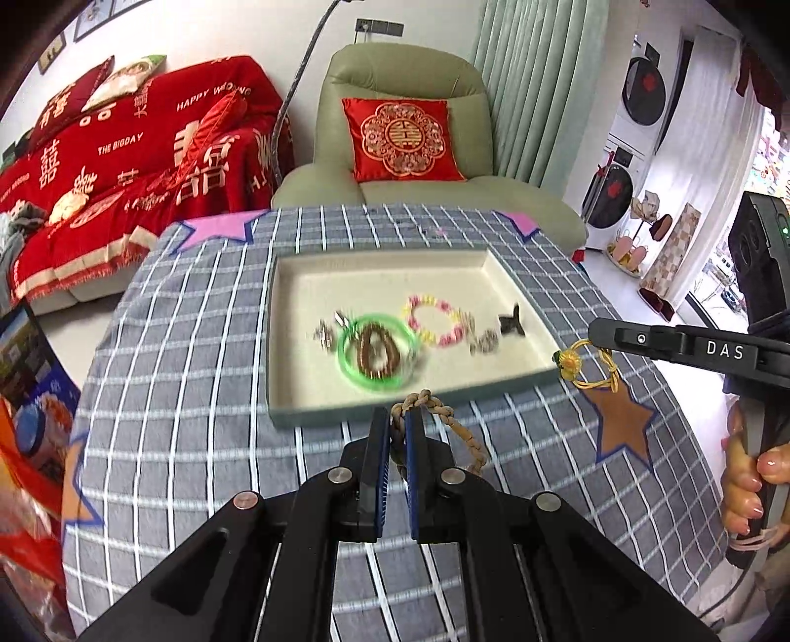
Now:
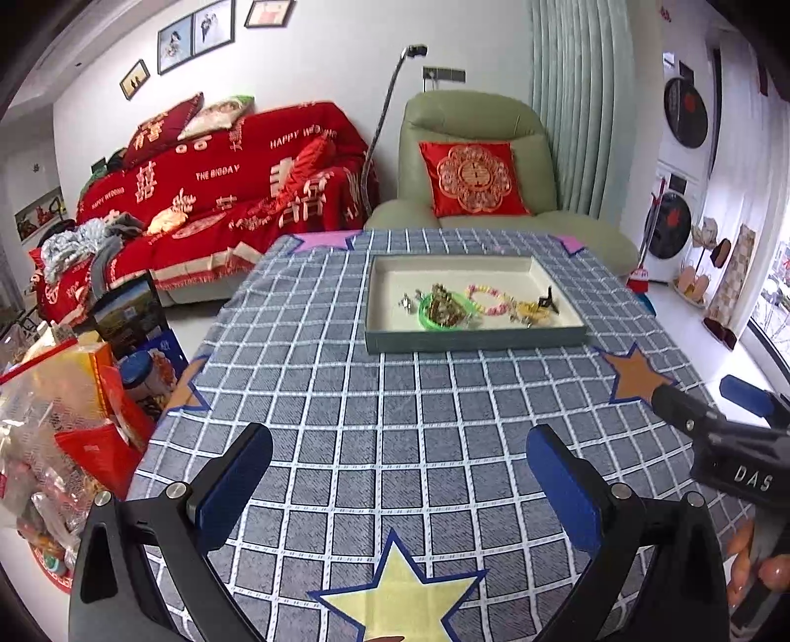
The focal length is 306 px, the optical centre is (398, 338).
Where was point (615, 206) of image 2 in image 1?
[560, 176]
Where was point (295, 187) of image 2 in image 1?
[197, 155]
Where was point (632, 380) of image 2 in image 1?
[616, 422]
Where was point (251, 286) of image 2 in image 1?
[126, 312]
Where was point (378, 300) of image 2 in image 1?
[284, 329]
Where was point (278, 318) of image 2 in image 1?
[156, 366]
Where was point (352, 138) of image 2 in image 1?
[268, 95]
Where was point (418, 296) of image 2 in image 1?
[340, 321]
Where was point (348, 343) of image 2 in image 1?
[248, 412]
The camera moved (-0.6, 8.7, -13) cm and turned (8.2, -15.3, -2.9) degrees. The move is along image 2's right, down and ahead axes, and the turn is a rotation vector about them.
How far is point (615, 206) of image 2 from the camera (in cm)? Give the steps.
Same point in image 1: (560, 176)
Lens distortion: too large to triangulate
Depth by eye ≈ 98.1 cm
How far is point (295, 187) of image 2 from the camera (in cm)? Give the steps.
Same point in image 1: (197, 155)
Lens distortion: too large to triangulate
Depth by eye ≈ 104.0 cm
